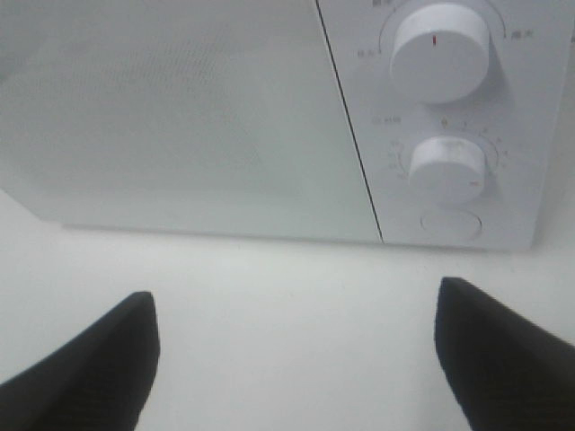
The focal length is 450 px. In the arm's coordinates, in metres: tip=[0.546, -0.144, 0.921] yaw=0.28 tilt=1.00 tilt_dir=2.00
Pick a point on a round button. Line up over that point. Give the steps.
Round button: pixel (449, 224)
Where the gripper would land: (351, 424)
Error right in the picture ~ 0.074 m
Error up in the picture ~ 0.107 m
Picture right, in the arm's axes = (cos(yaw), sin(yaw)) = (cos(0.28), sin(0.28)) = (0.961, 0.276)
Picture up, in the arm's axes = (-sin(yaw), cos(yaw)) = (-0.276, 0.961)
Move = error right * picture right + error up * picture up = 0.074 * (0.961, 0.276) + 0.107 * (-0.276, 0.961) = (0.042, 0.123) m
New position = tip + move = (0.546, -0.144) + (0.042, 0.123) = (0.588, -0.021) m
Distance to move = sqrt(0.042**2 + 0.123**2) = 0.130 m
Already lined up (within 0.02 m)? 0.130 >= 0.02, so no
